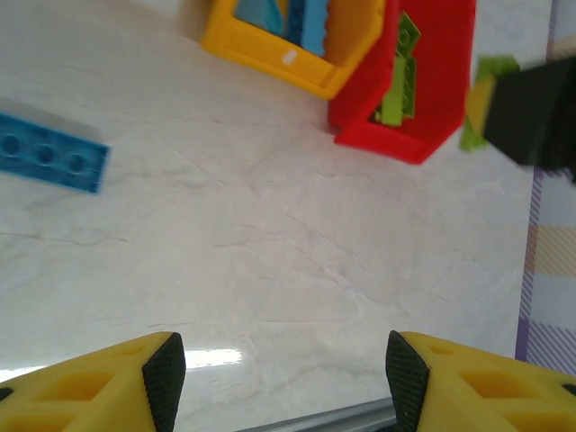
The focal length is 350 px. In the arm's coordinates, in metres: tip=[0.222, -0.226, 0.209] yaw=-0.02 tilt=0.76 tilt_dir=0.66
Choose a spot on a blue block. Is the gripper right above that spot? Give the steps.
Blue block: pixel (37, 152)
Going straight down, the gripper lands at: (124, 267)
Gap right in the picture ≈ -0.049 m
Gap up in the picture ≈ 0.072 m
Picture right, in the arm's axes = (cos(yaw), sin(yaw)) = (cos(-0.02), sin(-0.02)) = (1.000, -0.020)
Picture up, in the arm's axes = (-sin(yaw), cos(yaw)) = (0.020, 1.000)
Move = gap right · picture right + gap up · picture up = -0.049 · (1.000, -0.020) + 0.072 · (0.020, 1.000) = (-0.048, 0.073) m
New position = tip + move = (0.222, -0.226) + (-0.048, 0.073) = (0.174, -0.153) m
Distance to move = √((-0.048)² + 0.073²) = 0.087 m
Lined up (within 0.02 m)? 0.087 ≥ 0.02, so no
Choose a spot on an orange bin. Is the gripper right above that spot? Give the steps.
Orange bin: pixel (355, 22)
Going straight down, the gripper lands at: (124, 267)
Gap right in the picture ≈ 0.156 m
Gap up in the picture ≈ 0.187 m
Picture right, in the arm's axes = (cos(yaw), sin(yaw)) = (cos(-0.02), sin(-0.02)) = (1.000, -0.020)
Picture up, in the arm's axes = (-sin(yaw), cos(yaw)) = (0.020, 1.000)
Move = gap right · picture right + gap up · picture up = 0.156 · (1.000, -0.020) + 0.187 · (0.020, 1.000) = (0.160, 0.184) m
New position = tip + move = (0.222, -0.226) + (0.160, 0.184) = (0.382, -0.042) m
Distance to move = √(0.160² + 0.184²) = 0.244 m
Lined up (within 0.02 m)? 0.244 ≥ 0.02, so no
